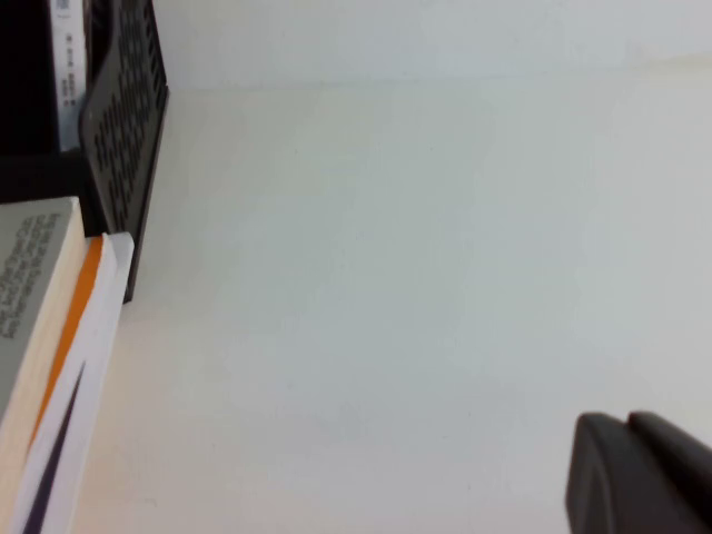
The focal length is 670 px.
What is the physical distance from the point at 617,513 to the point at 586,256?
1.068ft

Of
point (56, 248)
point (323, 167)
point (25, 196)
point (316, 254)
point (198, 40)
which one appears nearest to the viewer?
point (56, 248)

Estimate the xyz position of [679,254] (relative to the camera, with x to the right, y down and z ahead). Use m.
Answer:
(0.194, -0.012, 0.393)

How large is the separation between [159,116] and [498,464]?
0.356 meters

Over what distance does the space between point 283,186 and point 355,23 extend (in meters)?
0.177

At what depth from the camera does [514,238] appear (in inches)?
15.87

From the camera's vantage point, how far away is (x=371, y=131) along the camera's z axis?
505 mm

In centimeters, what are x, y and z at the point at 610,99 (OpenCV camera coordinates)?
(21.3, -14.2, 54.5)

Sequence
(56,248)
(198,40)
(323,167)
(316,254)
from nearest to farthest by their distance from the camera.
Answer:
(56,248) → (316,254) → (323,167) → (198,40)

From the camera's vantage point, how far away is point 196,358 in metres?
0.327

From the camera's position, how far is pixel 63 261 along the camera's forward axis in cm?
26.6

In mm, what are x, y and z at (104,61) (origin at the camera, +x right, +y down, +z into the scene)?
(-120, -106, 335)

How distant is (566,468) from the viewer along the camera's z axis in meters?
0.283

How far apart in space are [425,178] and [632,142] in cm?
16.1

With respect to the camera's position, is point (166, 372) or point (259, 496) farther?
point (166, 372)

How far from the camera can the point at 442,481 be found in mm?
277

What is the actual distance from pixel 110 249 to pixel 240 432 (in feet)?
0.325

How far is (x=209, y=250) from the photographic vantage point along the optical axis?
39.3cm

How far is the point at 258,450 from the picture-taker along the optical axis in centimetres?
28.7

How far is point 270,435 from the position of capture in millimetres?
293

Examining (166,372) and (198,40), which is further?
(198,40)

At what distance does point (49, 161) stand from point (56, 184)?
1.1cm
